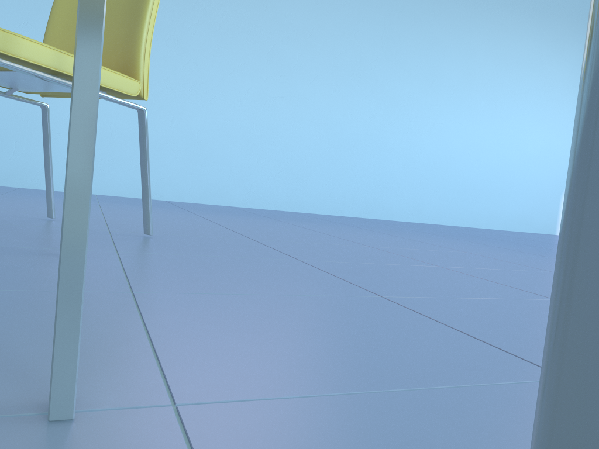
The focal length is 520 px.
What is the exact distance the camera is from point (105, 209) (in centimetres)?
200

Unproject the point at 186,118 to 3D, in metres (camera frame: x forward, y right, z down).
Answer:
(3.12, -0.68, -0.64)

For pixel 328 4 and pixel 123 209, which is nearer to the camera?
pixel 123 209

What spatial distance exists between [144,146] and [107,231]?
0.81 ft

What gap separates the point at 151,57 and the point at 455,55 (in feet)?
7.01

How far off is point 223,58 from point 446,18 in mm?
1688

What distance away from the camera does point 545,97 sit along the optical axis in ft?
13.4

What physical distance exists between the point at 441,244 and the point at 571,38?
124 inches

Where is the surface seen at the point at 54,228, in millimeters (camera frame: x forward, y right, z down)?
(1275, -602, 9)

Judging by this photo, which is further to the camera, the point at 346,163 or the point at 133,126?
the point at 346,163

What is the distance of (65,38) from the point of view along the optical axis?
4.36 ft

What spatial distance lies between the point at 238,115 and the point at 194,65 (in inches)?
15.5

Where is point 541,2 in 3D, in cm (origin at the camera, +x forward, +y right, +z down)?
(410, 192, -176)

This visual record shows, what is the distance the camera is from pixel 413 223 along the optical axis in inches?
140

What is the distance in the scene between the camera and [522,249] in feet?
7.27

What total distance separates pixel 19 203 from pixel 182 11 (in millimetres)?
1686

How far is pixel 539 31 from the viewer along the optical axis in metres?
4.08

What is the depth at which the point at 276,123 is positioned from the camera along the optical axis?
3309 millimetres

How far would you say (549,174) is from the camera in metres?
4.08

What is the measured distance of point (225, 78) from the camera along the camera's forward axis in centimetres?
318

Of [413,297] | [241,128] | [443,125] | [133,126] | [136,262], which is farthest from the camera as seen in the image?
[443,125]

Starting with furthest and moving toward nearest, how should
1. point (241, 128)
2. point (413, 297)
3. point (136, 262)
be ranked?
point (241, 128) > point (136, 262) > point (413, 297)
